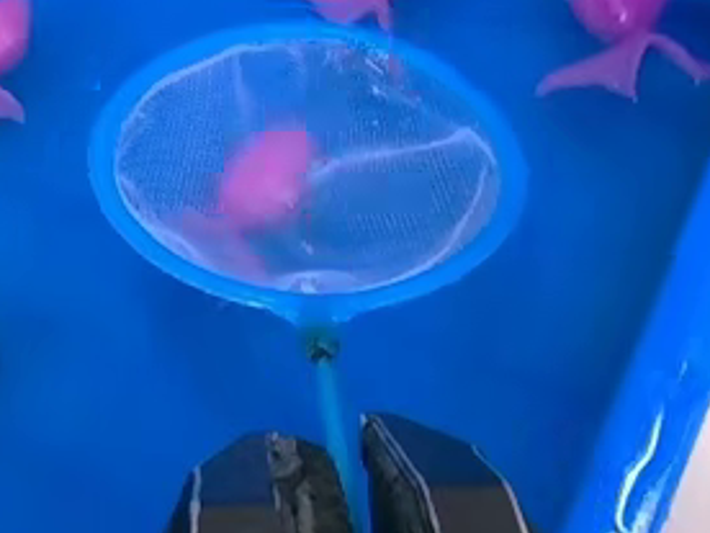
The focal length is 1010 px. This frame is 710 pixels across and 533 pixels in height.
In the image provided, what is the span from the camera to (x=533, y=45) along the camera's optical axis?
22.0 cm

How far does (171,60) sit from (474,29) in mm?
71

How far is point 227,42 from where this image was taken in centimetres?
18.6

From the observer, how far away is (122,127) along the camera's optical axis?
0.606 feet

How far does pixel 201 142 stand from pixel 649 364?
0.295 ft

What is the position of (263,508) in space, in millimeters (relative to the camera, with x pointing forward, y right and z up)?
(72, -7, -18)

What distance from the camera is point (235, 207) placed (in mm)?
181

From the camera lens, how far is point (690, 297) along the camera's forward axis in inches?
5.36

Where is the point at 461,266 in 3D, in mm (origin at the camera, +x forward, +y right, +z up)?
(170, 17, 0)

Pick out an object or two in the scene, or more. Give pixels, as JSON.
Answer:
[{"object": "blue-rimmed hand net", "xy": [302, 166]}]

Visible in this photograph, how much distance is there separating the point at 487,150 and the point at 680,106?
0.06 metres

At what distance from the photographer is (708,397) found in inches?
5.12

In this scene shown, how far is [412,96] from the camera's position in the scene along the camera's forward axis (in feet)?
0.61

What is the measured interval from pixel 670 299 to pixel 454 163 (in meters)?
0.06

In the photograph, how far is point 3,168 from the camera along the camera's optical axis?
231 mm
